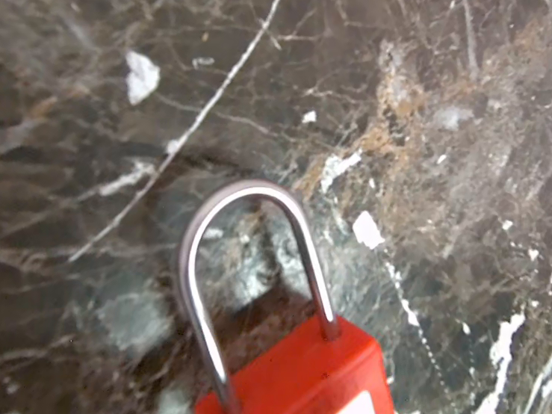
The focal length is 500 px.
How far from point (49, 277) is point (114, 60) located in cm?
3.8

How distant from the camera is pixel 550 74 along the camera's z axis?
16.4cm

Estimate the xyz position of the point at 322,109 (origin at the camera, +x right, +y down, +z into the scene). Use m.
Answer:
(0.011, -0.022, 0.118)

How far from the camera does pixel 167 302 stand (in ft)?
0.350

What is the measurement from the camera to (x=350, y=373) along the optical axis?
10.9 cm

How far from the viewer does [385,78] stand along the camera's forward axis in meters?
0.126

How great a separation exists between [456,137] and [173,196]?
0.283 ft

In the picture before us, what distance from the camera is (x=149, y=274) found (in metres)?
0.103

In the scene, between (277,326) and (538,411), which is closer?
(277,326)

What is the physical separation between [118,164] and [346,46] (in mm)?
59

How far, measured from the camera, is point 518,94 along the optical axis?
0.514 ft

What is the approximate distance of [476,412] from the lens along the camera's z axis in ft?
0.571

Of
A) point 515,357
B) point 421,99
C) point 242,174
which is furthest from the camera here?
point 515,357

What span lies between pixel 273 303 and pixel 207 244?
0.075 ft

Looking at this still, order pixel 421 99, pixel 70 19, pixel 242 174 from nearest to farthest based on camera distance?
pixel 70 19
pixel 242 174
pixel 421 99

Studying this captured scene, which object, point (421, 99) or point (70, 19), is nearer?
point (70, 19)

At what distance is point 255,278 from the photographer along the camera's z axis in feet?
0.383

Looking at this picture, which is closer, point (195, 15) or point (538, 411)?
point (195, 15)

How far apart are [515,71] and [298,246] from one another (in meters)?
0.098

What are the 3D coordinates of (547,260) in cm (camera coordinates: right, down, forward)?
(10.1, 1.8, 18.3)

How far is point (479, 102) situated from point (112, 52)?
0.353ft

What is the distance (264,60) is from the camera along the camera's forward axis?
107 mm

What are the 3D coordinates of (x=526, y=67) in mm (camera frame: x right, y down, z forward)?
(82, -43, 157)
